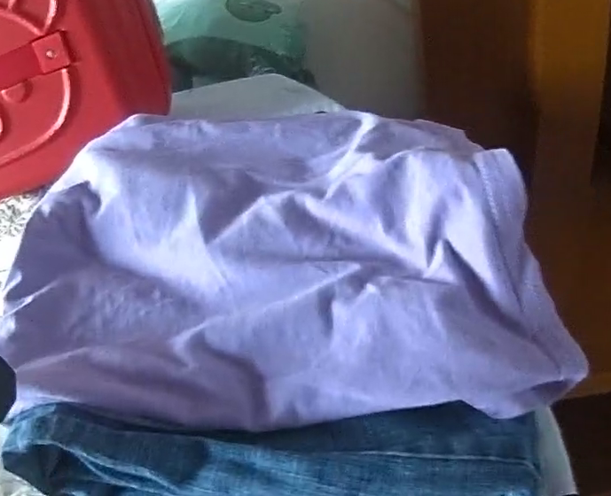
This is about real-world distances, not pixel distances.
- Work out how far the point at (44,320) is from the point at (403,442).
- About 14.5 cm.
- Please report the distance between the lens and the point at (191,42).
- About 56.1 cm.
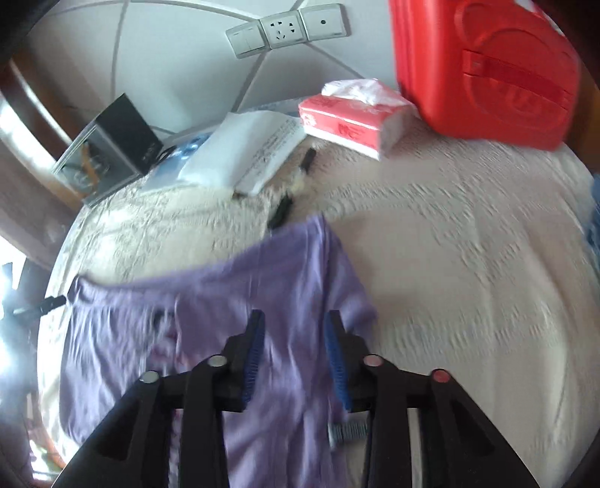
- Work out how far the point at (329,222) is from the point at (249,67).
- About 47.4 cm.
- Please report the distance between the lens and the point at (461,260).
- About 16.9 cm.
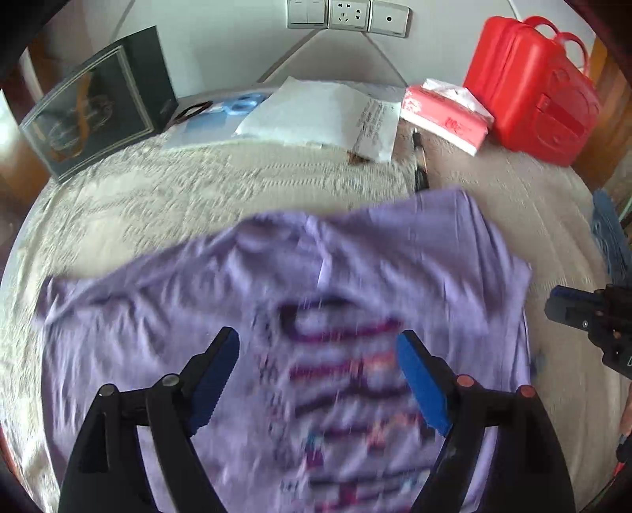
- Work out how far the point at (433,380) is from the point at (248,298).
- About 13.1 cm.
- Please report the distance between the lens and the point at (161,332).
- About 15.2 cm.
